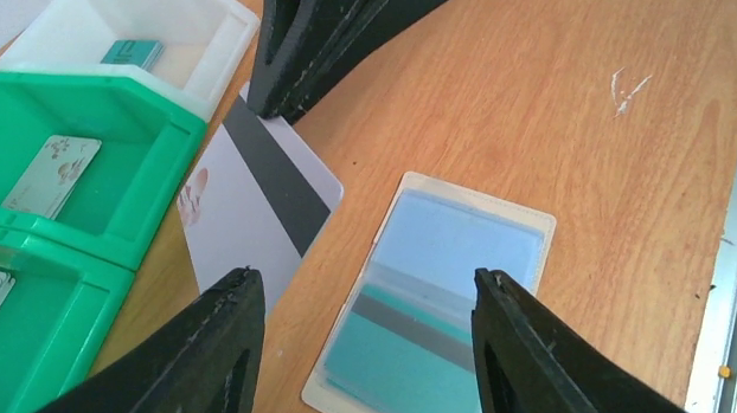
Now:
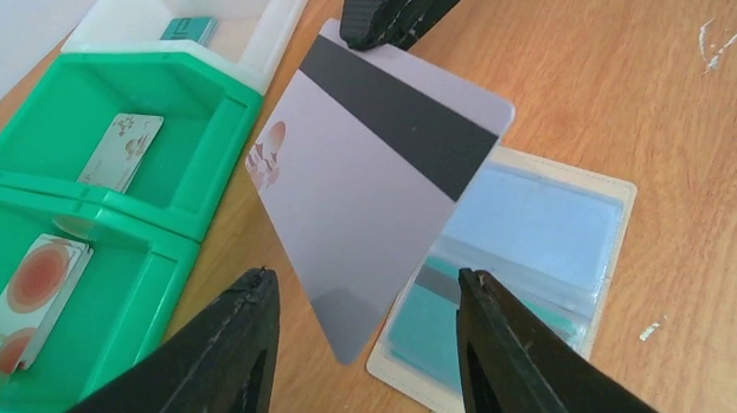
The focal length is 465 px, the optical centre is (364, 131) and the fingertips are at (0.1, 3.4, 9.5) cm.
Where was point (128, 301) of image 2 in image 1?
[53, 334]
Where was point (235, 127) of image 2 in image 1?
[177, 153]
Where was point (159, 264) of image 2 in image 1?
[89, 294]
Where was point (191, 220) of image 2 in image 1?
[126, 248]
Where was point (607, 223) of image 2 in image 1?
[529, 252]
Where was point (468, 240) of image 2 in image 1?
[402, 269]
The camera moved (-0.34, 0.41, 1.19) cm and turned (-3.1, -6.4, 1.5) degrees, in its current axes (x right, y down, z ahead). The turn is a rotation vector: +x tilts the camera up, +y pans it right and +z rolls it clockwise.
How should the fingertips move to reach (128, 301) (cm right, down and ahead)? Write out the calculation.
Same point in image 1: (53, 334)
Lens distortion: small
Corrected for the turn = (53, 334) rotated by (3.1, 6.4, -1.5) degrees = (133, 300)
Parallax in x = 133 - 128 = 5 px, too small to triangulate
Depth ≈ 27.8 cm
Right of the camera ≈ -14.3 cm
Down from the camera ≈ 10.3 cm
Offset = (right, down, depth) - fingertips = (-14.3, 10.3, 27.8) - (0.1, 3.4, 9.5) = (-14.4, 6.9, 18.3) cm
If I closed now, would that point be between the fingertips? no
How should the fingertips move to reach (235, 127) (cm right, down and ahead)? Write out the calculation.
Same point in image 1: (177, 153)
Lens distortion: small
Corrected for the turn = (177, 153) rotated by (3.1, 6.4, -1.5) degrees = (235, 131)
Parallax in y = 131 - 127 = 4 px, too small to triangulate
Depth ≈ 34.3 cm
Right of the camera = (x - centre x) · depth / focal length = (235 - 364) · 34.3 / 465 = -9.5 cm
Down from the camera = (y - centre y) · depth / focal length = (127 - 131) · 34.3 / 465 = -0.3 cm
Offset = (right, down, depth) - fingertips = (-9.5, -0.3, 34.3) - (0.1, 3.4, 9.5) = (-9.6, -3.7, 24.8) cm
If I closed now, would that point be between the fingertips? no
